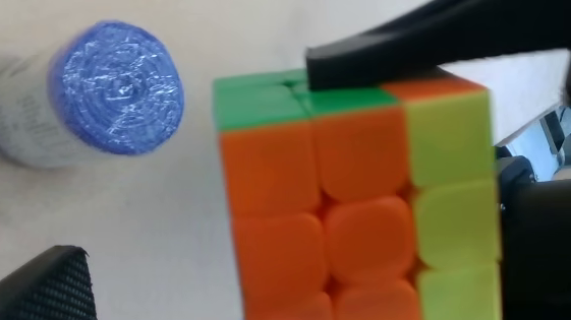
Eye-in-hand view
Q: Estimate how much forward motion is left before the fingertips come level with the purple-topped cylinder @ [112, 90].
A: That'd be 17.5 centimetres.
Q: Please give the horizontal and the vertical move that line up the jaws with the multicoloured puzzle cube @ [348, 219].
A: Correction is 0.2 centimetres to the right and 0.3 centimetres up.
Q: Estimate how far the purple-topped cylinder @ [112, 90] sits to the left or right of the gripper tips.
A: It comes to 10.0 centimetres to the left.
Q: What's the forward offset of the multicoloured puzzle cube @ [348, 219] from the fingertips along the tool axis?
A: About 1.8 centimetres.
